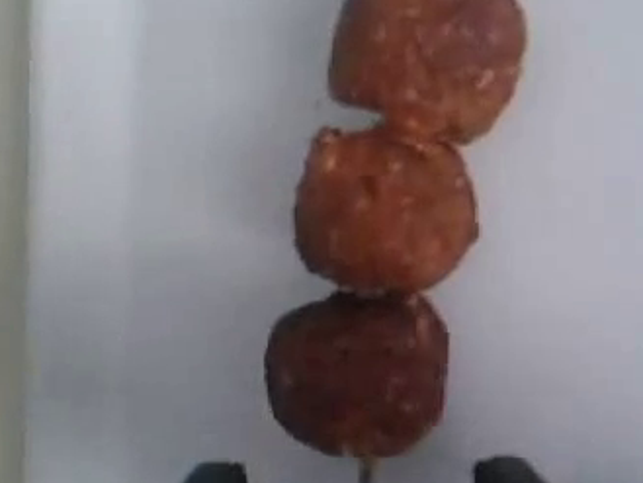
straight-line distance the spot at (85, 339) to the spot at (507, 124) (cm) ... 9.3
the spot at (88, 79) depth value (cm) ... 17.5
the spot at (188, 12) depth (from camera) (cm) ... 16.4
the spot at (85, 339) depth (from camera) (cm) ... 18.3
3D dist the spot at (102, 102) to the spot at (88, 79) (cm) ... 0.5
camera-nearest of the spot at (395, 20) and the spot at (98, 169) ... spot at (395, 20)
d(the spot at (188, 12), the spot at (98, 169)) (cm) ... 3.4
